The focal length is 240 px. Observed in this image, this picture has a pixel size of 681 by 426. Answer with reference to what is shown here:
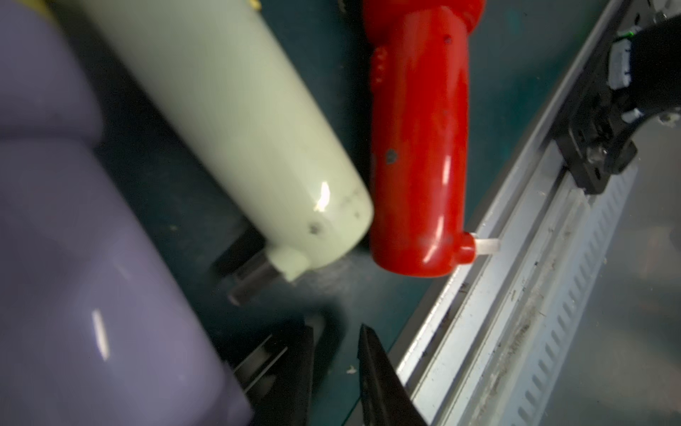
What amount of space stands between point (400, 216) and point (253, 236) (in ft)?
0.181

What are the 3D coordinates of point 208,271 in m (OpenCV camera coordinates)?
(-0.046, 0.022, 0.085)

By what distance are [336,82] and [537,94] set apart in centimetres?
15.6

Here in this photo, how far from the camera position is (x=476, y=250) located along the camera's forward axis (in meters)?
0.091

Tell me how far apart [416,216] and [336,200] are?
1.29 inches

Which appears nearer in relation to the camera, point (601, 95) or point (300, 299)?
point (300, 299)

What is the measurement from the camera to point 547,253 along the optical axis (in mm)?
169

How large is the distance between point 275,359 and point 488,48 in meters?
0.193

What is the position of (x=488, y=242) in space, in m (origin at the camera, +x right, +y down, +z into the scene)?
(0.063, 0.014, 0.098)

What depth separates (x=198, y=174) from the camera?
0.273ft

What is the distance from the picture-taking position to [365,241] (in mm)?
111

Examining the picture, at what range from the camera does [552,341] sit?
16.8 cm

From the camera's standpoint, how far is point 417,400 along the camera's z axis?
123mm

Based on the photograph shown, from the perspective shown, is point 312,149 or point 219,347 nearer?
point 312,149

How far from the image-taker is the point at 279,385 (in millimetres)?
67

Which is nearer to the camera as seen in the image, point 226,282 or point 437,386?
point 226,282

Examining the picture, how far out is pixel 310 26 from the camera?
0.326ft
